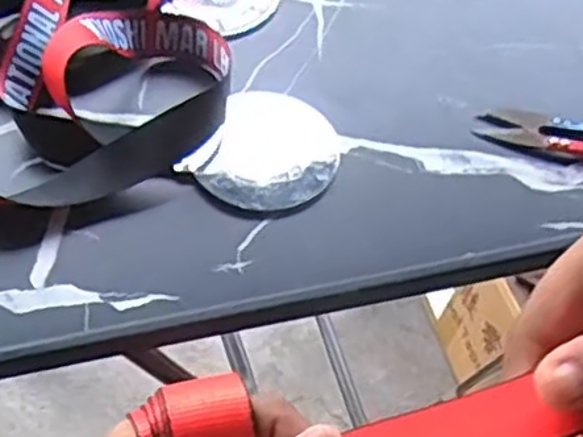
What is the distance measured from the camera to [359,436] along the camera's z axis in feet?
0.794

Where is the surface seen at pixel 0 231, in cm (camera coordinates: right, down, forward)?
(-14.0, 0.6, 38.8)

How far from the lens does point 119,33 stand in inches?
17.56

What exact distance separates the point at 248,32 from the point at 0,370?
0.243 meters

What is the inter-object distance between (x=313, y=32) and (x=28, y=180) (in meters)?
0.185

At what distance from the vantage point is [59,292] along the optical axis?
0.369 metres

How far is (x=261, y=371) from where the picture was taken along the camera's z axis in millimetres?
1160

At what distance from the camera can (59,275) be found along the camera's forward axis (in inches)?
14.80

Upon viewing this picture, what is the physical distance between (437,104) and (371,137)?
0.045 m

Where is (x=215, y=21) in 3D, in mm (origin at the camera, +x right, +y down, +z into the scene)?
(-45, -112, 488)

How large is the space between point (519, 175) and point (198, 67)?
179 mm

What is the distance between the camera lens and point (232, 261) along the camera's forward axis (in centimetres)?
38.9

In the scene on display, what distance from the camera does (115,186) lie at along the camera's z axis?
408 millimetres

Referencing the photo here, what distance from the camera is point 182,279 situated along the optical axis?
0.380 meters

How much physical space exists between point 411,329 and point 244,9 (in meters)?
0.802

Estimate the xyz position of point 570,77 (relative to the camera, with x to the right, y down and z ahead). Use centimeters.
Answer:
(14.8, -7.4, 48.1)

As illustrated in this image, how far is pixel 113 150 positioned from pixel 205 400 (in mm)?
208

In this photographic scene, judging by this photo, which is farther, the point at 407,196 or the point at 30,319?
the point at 407,196

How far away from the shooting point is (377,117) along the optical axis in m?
0.455

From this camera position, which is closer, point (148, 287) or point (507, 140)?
point (148, 287)
